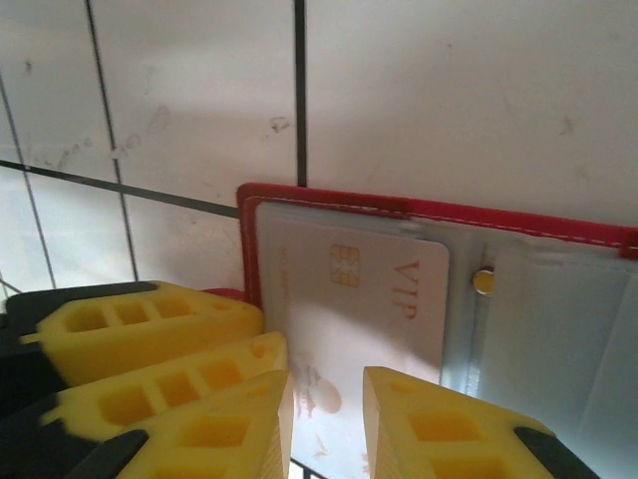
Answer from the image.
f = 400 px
| gripper lateral delta to the pale pink VIP credit card | Right: 0.8 cm. |
| the pale pink VIP credit card ahead of fingertips along the approach axis | 2.2 cm. |
| the pale pink VIP credit card above/below tool axis (wrist cam) | Up: 1.1 cm. |
